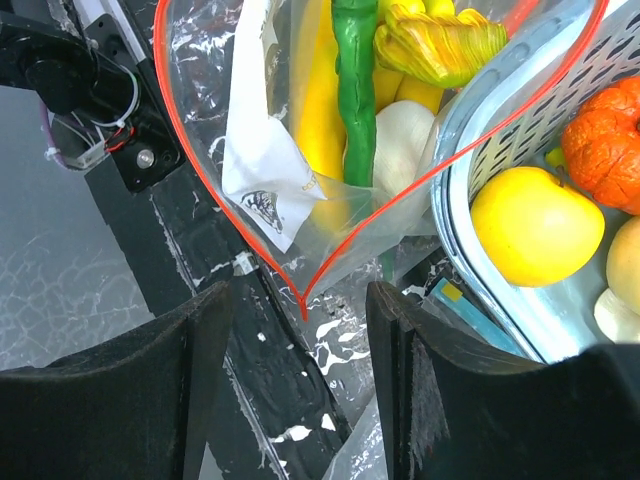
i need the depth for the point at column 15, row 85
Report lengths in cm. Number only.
30
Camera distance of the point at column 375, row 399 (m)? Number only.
0.32
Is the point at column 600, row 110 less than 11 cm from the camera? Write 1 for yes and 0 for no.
0
